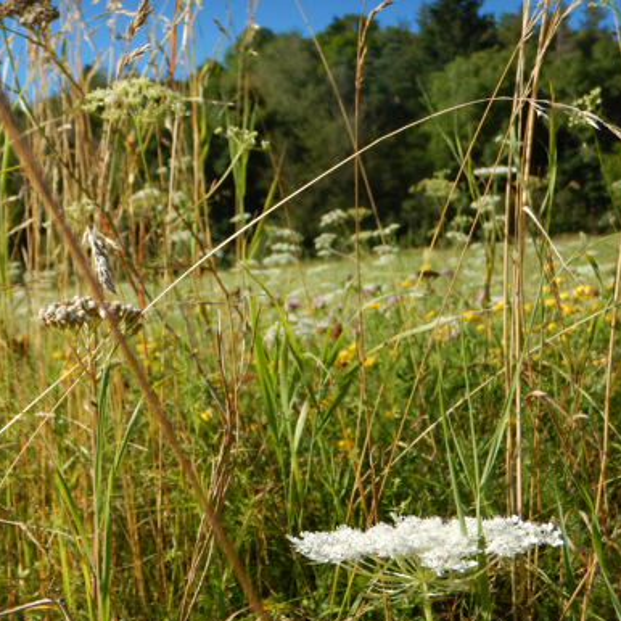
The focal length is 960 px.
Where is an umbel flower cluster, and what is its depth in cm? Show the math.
Pixel: (430, 542)
Endpoints: (295, 546), (562, 539)
Span in the image = sqrt((562 - 295)^2 + (546 - 539)^2) = 267 px
True span ≈ 8.0 cm
Distance = focal length * true span / span in the image = 960 * 8.0 / 267 = 28.8 cm
